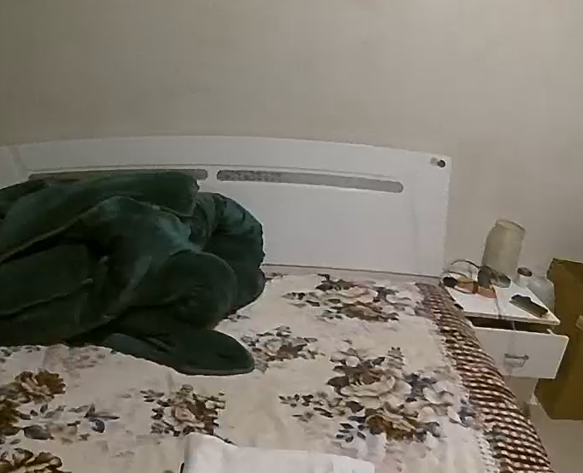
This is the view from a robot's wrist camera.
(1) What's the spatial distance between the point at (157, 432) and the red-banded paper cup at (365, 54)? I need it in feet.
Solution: This image doesn't seem to have a red-banded paper cup in it.
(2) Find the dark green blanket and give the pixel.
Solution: (108, 275)
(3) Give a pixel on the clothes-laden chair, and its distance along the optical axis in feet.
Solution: No clothes-laden chair in view, so I can't say.
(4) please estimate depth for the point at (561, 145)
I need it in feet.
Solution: 6.6 ft
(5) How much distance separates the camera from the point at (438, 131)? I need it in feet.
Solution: 6.5 ft
